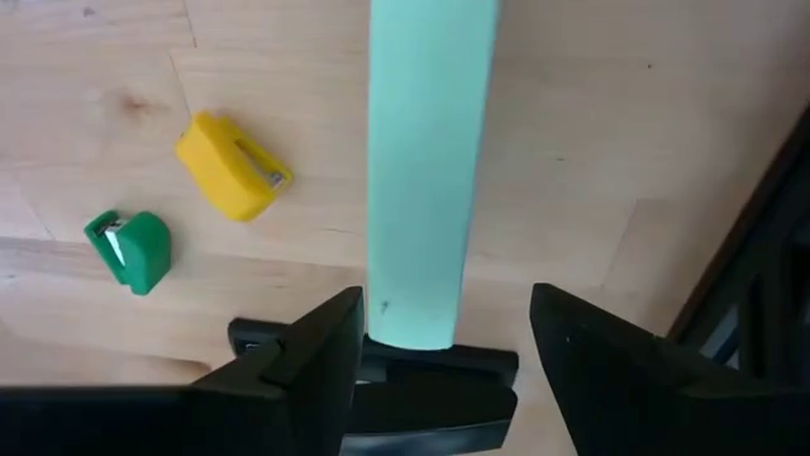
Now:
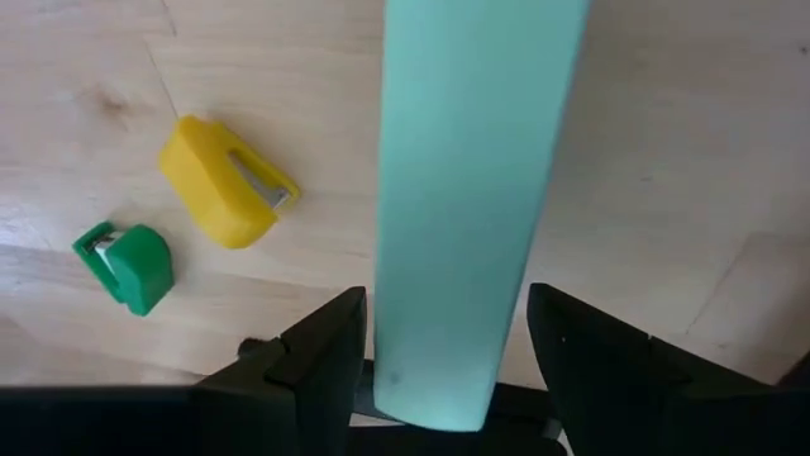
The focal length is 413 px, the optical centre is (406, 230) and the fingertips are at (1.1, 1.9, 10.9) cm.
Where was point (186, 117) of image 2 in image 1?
[201, 112]
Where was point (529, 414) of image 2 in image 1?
[488, 368]
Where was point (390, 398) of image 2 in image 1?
[380, 324]
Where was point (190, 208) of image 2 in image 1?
[202, 187]
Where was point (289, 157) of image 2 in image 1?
[285, 148]
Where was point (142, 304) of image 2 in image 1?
[144, 284]
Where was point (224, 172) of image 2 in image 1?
[233, 158]
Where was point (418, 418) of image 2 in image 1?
[402, 341]
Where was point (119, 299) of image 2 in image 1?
[122, 281]
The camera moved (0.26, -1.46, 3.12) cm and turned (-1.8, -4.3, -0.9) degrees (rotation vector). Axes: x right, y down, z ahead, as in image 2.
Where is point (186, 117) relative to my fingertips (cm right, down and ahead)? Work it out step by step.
In image 1: (201, 112)
Lens distortion: small
Without the rotation = (201, 112) rotated by (1.8, 4.3, 0.9) degrees = (239, 99)
Parallax in x = 239 − 186 = 53 px
Pixels from centre = 239 − 406 = -167 px
Depth = (focal length × move right − pixels from centre × move ahead) / parallax = (413 × 0.26 − (-167) × 3.12) / 53 = (107.38 − (-521.04)) / 53 = 628.42 / 53 = 11.9 cm
Right of the camera = (x − centre x) × depth / focal length = (186 − 406) × 11.9 / 413 = -6.3 cm
Down from the camera = (y − centre y) × depth / focal length = (117 − 230) × 11.9 / 413 = -3.3 cm
Offset = (right, down, depth) − fingertips = (-6.3, -3.3, 11.9) − (1.1, 1.9, 10.9) = (-7.4, -5.2, 1.0) cm
If I closed now, would that point be between the fingertips? no
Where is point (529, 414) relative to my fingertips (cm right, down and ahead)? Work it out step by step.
In image 1: (488, 368)
Lens distortion: small
Without the rotation = (488, 368) rotated by (1.8, 4.3, 0.9) degrees = (518, 358)
Parallax in y = 358 − 414 = -56 px
Pixels from centre = 358 − 230 = 128 px
Depth = (focal length × move down − pixels from centre × move ahead) / parallax = (413 × (-1.46) − 128 × 3.12) / (-56) = (-602.98 − 399.36) / (-56) = -1002.34 / (-56) = 17.9 cm
Right of the camera = (x − centre x) × depth / focal length = (529 − 406) × 17.9 / 413 = 5.3 cm
Down from the camera = (y − centre y) × depth / focal length = (414 − 230) × 17.9 / 413 = 8.0 cm
Offset = (right, down, depth) − fingertips = (5.3, 8.0, 17.9) − (1.1, 1.9, 10.9) = (4.2, 6.1, 7.0) cm
If I closed now, would that point be between the fingertips? no
